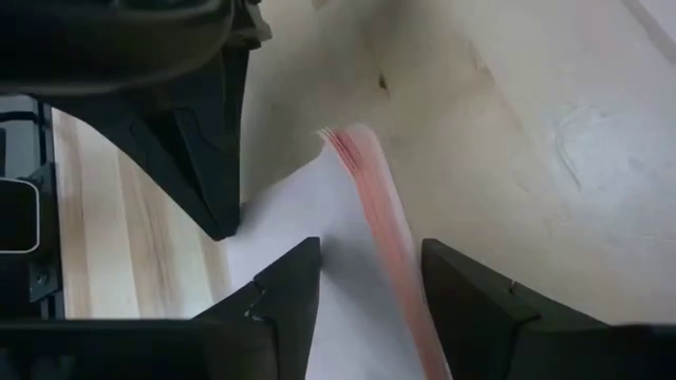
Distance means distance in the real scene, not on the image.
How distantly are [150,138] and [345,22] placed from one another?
89 mm

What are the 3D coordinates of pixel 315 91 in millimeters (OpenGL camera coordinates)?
(-10, 42, -142)

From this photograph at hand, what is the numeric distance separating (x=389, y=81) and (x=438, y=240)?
0.061 meters

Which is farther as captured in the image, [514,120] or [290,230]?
[290,230]

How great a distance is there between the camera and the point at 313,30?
0.485 feet

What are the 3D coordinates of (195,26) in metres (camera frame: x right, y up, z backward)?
(-0.040, 0.046, -0.094)

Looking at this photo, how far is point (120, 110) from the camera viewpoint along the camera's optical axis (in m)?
0.100

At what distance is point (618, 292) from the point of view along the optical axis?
91 mm

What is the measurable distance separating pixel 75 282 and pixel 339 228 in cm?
16.0

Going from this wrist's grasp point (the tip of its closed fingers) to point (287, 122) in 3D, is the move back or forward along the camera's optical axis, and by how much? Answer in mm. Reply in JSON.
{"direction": "forward", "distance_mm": 36}

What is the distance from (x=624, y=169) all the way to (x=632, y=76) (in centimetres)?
2.7

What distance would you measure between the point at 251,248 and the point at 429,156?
79mm

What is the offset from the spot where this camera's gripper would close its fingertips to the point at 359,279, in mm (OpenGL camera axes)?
(-4, -10, -6)

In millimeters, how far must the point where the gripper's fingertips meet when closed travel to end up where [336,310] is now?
26

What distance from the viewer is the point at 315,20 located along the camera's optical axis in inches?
5.83

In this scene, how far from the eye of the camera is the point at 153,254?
16.4 cm

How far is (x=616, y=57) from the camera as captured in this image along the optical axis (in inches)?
3.93

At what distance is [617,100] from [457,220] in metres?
0.057

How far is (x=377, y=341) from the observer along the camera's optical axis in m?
0.110

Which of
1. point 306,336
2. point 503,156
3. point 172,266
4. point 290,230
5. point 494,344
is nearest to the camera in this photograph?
point 494,344

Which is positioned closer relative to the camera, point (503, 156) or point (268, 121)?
point (503, 156)

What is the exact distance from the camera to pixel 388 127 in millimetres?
125

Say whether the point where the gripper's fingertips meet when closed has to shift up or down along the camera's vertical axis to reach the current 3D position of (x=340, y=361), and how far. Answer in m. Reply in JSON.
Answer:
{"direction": "down", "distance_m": 0.038}

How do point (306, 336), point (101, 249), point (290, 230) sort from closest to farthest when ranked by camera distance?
point (306, 336), point (290, 230), point (101, 249)

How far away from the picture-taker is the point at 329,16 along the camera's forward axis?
14.6 cm

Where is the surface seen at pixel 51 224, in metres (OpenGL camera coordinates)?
(-0.161, -0.017, -0.189)

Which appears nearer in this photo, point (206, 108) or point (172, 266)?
point (206, 108)
